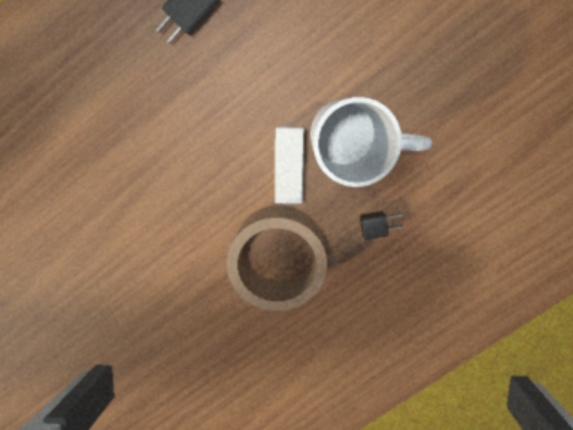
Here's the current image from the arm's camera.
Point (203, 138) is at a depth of 0.390 m.
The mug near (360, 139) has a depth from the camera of 0.380 m.
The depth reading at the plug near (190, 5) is 0.342 m.
